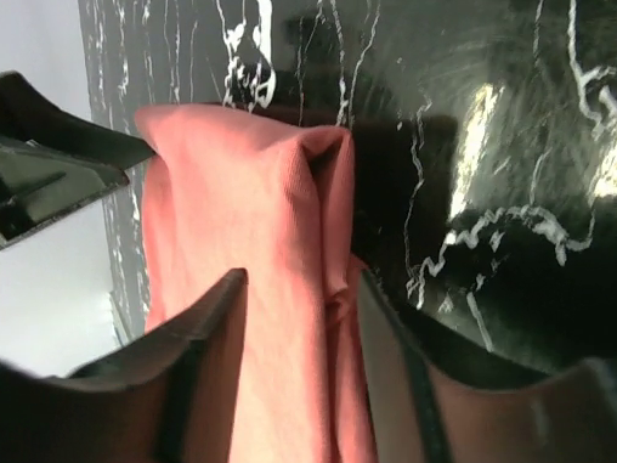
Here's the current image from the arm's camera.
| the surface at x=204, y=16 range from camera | 0.257 m |
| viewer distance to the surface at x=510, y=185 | 0.116 m |
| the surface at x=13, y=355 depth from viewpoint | 0.862 m |
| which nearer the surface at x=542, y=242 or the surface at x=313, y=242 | the surface at x=542, y=242 |
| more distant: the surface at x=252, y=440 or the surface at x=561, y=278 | the surface at x=252, y=440 |
